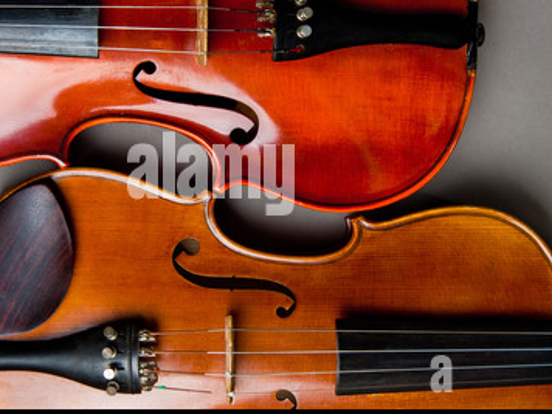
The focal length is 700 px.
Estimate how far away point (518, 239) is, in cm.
38.7
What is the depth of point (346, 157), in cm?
37.5
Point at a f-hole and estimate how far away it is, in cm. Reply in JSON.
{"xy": [200, 101], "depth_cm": 37.1}
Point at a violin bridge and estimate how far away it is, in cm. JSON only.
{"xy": [202, 24], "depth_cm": 36.1}
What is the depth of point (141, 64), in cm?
37.0
